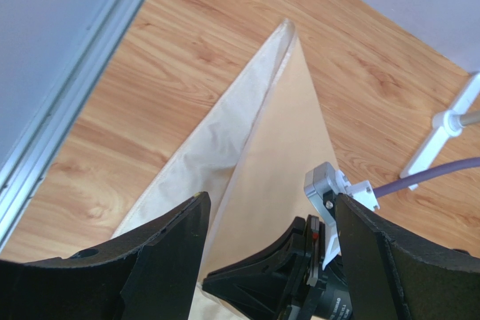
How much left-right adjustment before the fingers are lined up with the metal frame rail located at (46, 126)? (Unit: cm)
left by 30.5 centimetres
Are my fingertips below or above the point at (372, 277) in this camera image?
above
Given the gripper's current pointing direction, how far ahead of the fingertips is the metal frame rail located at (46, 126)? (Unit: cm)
19.7 centimetres
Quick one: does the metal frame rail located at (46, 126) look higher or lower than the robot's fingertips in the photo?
higher
